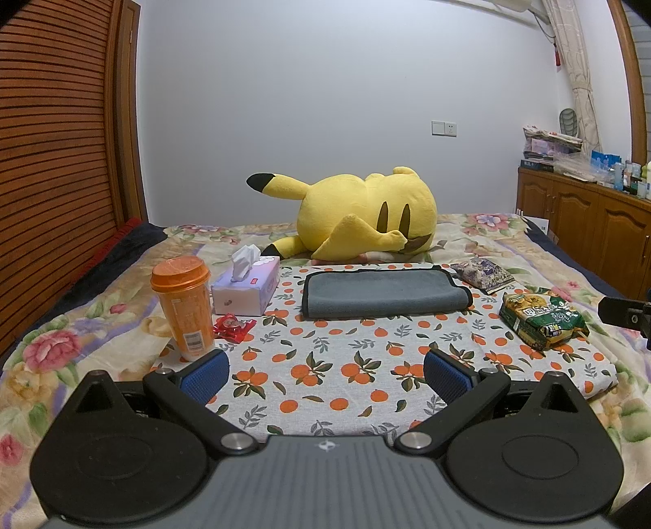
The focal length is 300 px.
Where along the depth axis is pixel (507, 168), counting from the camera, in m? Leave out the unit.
1.73
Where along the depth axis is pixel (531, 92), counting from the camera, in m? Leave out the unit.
1.47
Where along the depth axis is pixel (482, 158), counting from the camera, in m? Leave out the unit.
1.71
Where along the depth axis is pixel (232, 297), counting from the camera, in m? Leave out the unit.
0.50
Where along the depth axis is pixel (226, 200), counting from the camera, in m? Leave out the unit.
1.81
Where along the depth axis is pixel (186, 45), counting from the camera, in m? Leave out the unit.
1.35
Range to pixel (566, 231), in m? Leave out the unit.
1.32
